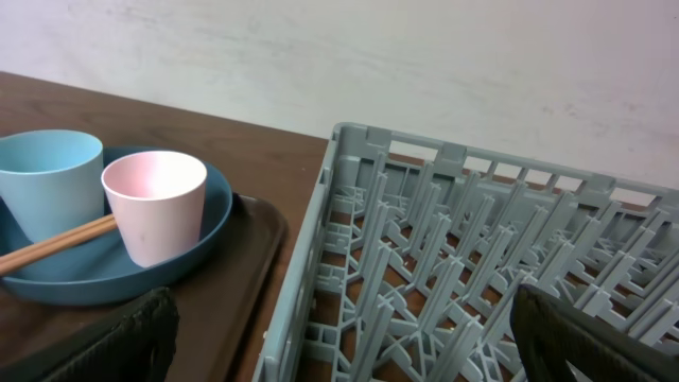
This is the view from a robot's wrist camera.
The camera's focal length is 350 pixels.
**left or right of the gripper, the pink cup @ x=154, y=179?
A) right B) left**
B

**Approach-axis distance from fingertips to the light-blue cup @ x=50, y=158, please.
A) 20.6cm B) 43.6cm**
A

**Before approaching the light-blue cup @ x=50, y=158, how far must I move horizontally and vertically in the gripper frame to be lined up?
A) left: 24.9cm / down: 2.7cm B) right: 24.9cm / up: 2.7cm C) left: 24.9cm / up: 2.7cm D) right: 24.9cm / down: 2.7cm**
A

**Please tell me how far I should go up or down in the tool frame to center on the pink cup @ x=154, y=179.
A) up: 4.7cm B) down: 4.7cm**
B

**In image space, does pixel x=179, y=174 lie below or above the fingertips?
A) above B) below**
A

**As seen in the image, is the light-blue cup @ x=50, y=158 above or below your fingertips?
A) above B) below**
A

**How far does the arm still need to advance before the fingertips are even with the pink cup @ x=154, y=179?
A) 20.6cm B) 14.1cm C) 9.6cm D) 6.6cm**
A

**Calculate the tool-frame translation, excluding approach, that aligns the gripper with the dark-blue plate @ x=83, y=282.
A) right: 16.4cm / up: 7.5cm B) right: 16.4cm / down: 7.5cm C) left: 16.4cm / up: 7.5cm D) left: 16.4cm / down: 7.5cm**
D

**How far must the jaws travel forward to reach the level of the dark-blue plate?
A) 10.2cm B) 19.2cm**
A

